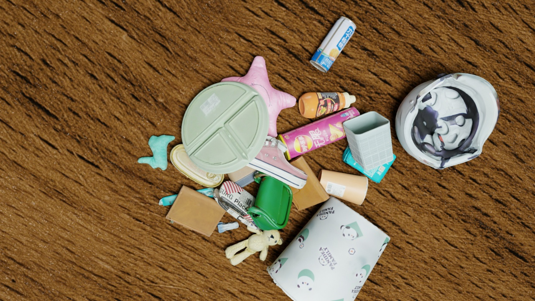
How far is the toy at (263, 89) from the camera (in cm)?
95.7
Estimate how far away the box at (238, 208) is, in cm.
98.3
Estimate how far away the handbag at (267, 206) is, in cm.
97.0
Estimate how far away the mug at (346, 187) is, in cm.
102.1
